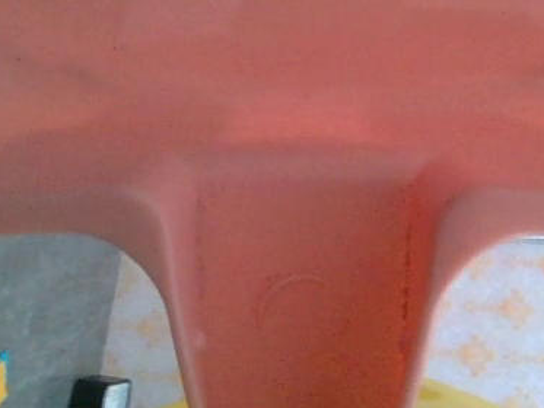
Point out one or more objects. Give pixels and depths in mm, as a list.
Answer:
- pan (417, 56): 77 mm

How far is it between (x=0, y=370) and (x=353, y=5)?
586 mm

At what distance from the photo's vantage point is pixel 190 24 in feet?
0.260

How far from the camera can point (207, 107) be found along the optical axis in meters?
0.076

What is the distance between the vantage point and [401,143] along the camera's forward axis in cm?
6.6

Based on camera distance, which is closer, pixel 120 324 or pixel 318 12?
pixel 318 12

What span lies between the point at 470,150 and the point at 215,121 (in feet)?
0.101

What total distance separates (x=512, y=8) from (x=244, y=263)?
4.9cm

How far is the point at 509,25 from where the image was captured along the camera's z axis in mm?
75

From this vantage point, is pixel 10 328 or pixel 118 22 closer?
pixel 118 22

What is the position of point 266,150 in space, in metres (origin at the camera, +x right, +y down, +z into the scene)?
(-0.001, -0.006, 0.063)

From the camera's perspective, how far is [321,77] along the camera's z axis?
0.258 ft

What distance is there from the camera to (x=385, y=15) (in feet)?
0.250

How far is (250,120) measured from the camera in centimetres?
7.2

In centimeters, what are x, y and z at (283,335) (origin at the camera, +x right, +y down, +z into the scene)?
(0.1, 1.4, 6.3)

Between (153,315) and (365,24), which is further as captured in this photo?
(153,315)

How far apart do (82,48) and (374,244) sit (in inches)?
1.96

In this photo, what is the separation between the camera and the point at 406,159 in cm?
6.1
